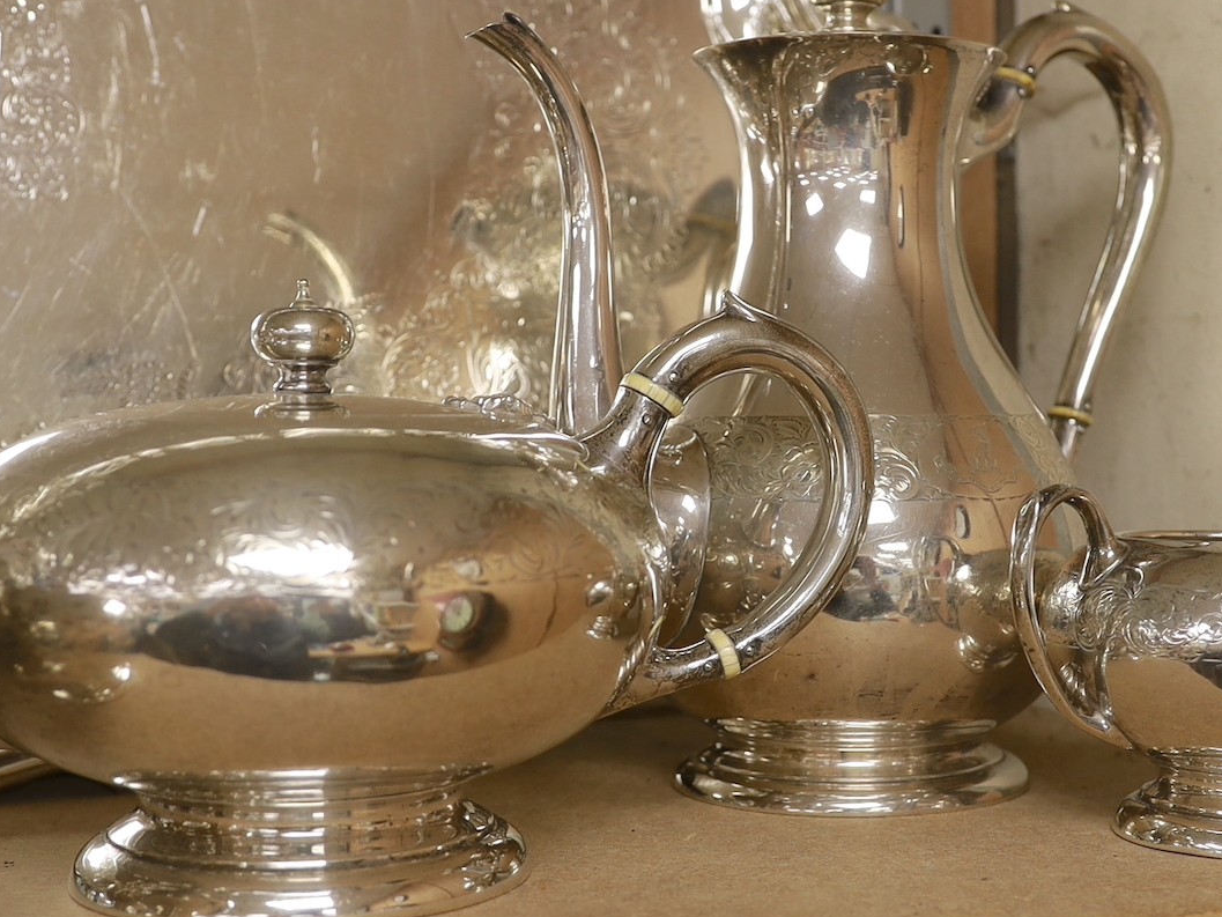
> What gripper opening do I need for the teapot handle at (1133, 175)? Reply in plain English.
About 2.5 in, judging by the image.
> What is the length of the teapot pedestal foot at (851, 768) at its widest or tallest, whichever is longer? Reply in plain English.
Estimated 3.8 in.
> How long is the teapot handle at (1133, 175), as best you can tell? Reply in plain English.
About 5.5 in, I think.
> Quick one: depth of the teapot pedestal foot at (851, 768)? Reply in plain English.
Roughly 29.5 in.
